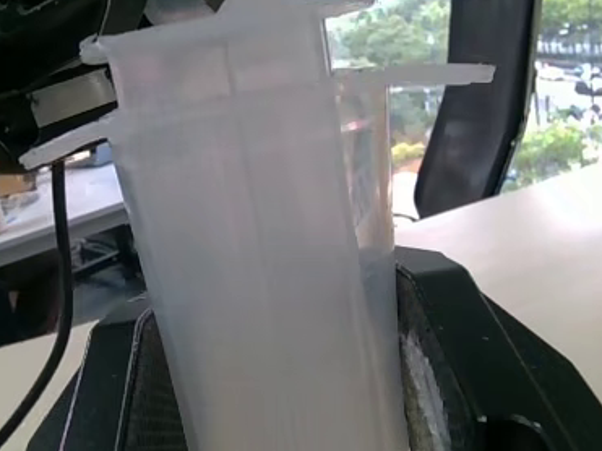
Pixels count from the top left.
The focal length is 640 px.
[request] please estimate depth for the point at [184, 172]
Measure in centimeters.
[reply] About 7 cm.
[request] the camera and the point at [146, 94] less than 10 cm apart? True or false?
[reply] true
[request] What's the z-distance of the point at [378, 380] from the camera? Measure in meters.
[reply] Around 0.08 m.
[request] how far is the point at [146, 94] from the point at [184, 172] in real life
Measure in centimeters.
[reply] My estimate is 1 cm.
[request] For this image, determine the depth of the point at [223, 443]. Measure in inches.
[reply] 3 in or so.
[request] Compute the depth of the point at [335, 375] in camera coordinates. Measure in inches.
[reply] Estimated at 3 in.
